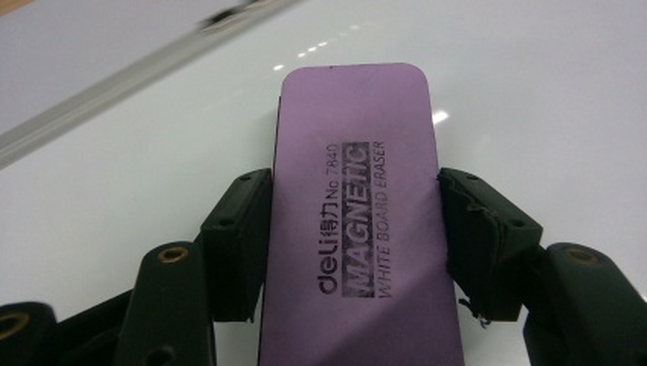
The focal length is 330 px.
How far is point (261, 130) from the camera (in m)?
0.14
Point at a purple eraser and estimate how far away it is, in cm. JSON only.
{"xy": [360, 301], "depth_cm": 7.8}
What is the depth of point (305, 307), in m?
0.08
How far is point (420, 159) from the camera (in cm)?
9.1
